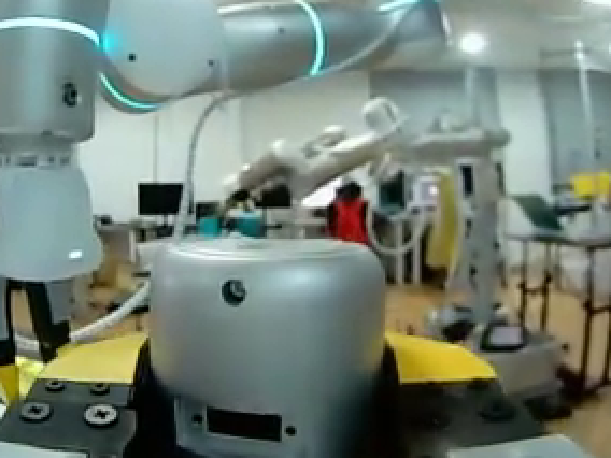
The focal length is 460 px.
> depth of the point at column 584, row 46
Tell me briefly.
Estimated at 4.31 m.
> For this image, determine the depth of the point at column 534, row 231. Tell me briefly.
Around 2.14 m.
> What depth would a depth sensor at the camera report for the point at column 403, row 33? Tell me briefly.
Looks like 0.52 m.
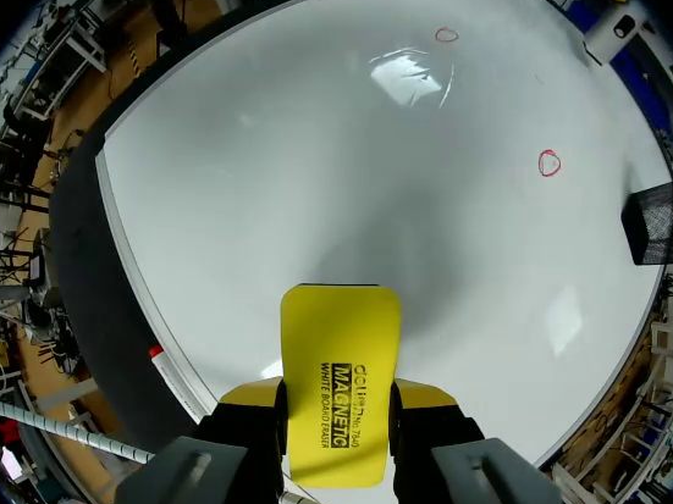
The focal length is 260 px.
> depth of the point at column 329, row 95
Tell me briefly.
Estimated at 0.17 m.
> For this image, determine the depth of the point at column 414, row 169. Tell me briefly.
Around 0.17 m.
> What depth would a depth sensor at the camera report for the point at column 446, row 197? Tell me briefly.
Looks like 0.16 m.
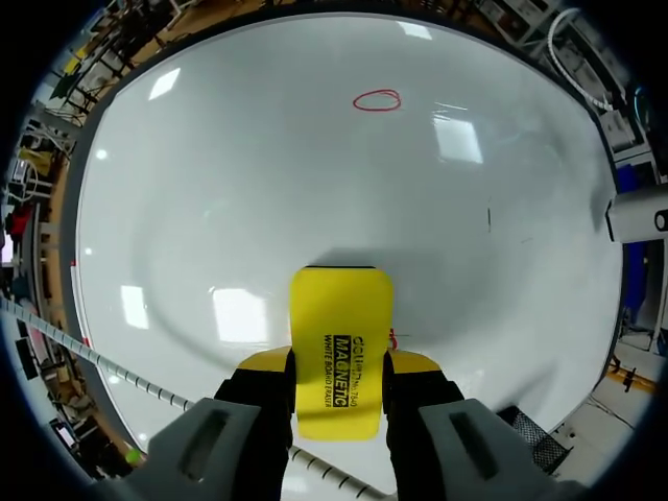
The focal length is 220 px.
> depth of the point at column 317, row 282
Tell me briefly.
Estimated at 0.10 m.
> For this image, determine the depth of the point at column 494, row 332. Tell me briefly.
Around 0.13 m.
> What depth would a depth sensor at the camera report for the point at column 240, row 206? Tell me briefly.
Looks like 0.13 m.
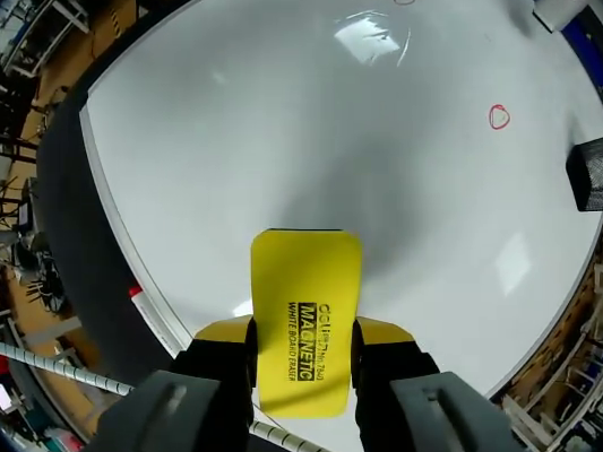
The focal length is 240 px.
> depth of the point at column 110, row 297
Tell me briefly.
Estimated at 0.17 m.
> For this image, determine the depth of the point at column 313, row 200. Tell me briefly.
Around 0.16 m.
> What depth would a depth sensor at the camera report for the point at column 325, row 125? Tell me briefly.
Looks like 0.16 m.
